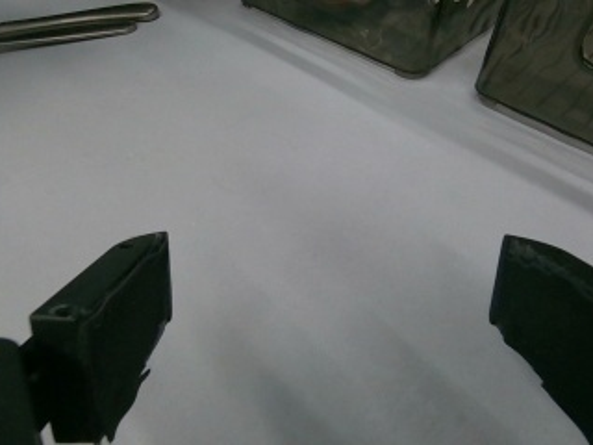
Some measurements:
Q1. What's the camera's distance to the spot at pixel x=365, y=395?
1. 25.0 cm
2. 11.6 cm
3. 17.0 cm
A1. 2.

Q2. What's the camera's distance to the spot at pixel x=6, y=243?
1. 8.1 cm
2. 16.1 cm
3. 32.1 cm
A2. 2.

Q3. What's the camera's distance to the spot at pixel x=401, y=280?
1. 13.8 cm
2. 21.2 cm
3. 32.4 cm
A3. 1.

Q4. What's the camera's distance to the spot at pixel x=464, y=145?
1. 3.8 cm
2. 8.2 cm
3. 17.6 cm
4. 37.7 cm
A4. 3.

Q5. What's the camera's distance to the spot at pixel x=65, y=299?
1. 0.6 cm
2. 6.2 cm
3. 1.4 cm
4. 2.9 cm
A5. 2.

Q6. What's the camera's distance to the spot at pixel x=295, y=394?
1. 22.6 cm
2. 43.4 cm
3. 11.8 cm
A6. 3.

